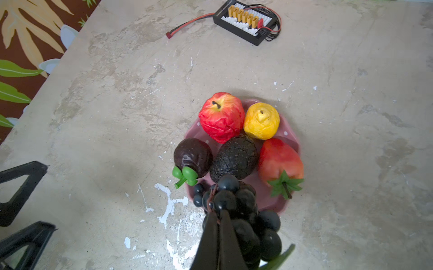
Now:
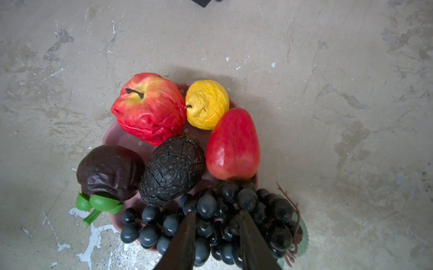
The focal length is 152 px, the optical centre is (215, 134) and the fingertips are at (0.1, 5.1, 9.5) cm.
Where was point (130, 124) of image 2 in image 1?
[211, 124]
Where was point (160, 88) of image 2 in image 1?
[233, 101]
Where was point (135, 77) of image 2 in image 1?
[216, 94]
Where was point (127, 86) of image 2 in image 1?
[211, 100]
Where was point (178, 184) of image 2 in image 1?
[240, 168]
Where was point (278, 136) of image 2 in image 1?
[319, 145]
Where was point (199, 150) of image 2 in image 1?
[254, 147]
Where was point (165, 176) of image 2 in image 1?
[232, 161]
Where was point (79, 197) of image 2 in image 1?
[175, 168]
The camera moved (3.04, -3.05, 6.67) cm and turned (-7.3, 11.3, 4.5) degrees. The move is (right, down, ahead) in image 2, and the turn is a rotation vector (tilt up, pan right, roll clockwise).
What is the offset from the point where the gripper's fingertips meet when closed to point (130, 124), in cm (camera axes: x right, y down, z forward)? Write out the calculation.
Match in image 1: (211, 124)
Lens distortion: small
With the camera's turn undone = (211, 124) rotated by (7.3, -11.3, -4.5) degrees = (179, 105)
Parallax in x = 179 - 130 = 49 px
Pixels from centre = 179 - 215 = -36 px
Depth = (focal length * move right - pixels from centre * move ahead) / parallax = (152 * 3.04 - (-36) * 6.67) / 49 = (462.08 - (-240.12)) / 49 = 702.2 / 49 = 14.3 cm
Right of the camera = (x - centre x) * depth / focal length = (130 - 215) * 14.3 / 152 = -8.0 cm
Down from the camera = (y - centre y) * depth / focal length = (124 - 134) * 14.3 / 152 = -0.9 cm
Offset = (right, down, depth) - fingertips = (-8.0, -0.9, 14.3) - (0.1, 5.1, 9.5) = (-8.1, -6.0, 4.8) cm
Between the fingers? no
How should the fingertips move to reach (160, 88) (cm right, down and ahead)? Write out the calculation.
Match in image 1: (233, 101)
Lens distortion: small
With the camera's turn undone = (233, 101) rotated by (7.3, -11.3, -4.5) degrees = (199, 80)
Parallax in x = 199 - 160 = 39 px
Pixels from centre = 199 - 215 = -16 px
Depth = (focal length * move right - pixels from centre * move ahead) / parallax = (152 * 3.04 - (-16) * 6.67) / 39 = (462.08 - (-106.72)) / 39 = 568.8 / 39 = 14.6 cm
Right of the camera ~ -5.3 cm
Down from the camera ~ -4.2 cm
Offset = (right, down, depth) - fingertips = (-5.3, -4.2, 14.6) - (0.1, 5.1, 9.5) = (-5.4, -9.3, 5.1) cm
Between the fingers? no
